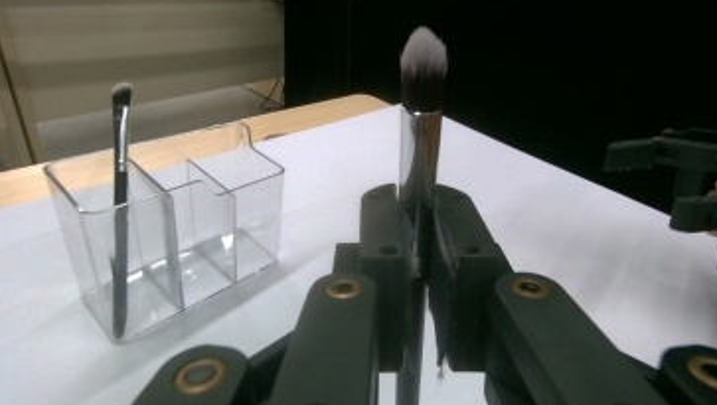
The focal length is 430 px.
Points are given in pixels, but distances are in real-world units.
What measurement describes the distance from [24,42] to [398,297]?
151.7 cm

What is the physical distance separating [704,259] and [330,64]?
50.55 inches

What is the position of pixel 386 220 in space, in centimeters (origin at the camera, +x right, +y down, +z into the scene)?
(0.6, 0.4, 8.8)

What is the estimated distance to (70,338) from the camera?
0.866 feet

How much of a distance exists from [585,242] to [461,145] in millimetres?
216

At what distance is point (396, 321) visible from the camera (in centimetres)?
7.9

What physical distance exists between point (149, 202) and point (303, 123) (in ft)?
1.332

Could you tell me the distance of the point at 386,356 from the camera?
0.268 feet

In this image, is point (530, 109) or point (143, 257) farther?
point (530, 109)

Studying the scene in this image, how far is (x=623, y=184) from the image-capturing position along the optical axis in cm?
96.5

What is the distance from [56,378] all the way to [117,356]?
1.18 inches

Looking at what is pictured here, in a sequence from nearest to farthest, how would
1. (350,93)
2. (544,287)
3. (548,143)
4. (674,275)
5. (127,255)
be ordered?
(544,287) < (127,255) < (674,275) < (548,143) < (350,93)

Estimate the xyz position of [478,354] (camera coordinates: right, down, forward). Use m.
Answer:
(0.023, 0.029, 0.081)

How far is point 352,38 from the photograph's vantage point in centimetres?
147.2

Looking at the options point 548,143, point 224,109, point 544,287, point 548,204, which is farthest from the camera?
point 224,109

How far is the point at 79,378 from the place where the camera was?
24.4 cm

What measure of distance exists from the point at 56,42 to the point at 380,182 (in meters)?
1.259

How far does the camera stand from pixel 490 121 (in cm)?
116.0

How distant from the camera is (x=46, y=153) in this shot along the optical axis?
1392mm

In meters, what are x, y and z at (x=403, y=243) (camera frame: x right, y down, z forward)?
(0.009, 0.008, 0.080)

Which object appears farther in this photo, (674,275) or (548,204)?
(548,204)

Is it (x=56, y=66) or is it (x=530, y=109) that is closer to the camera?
(x=530, y=109)

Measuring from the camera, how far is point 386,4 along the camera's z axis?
1.311 m
